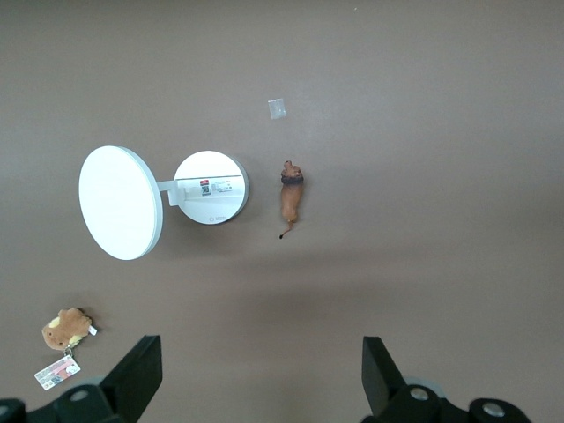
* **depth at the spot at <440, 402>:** 10.1 cm.
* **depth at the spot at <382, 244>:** 56.5 cm.
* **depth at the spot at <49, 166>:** 59.4 cm.
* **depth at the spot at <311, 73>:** 54.1 cm.
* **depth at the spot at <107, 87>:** 56.9 cm.
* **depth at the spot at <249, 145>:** 56.3 cm.
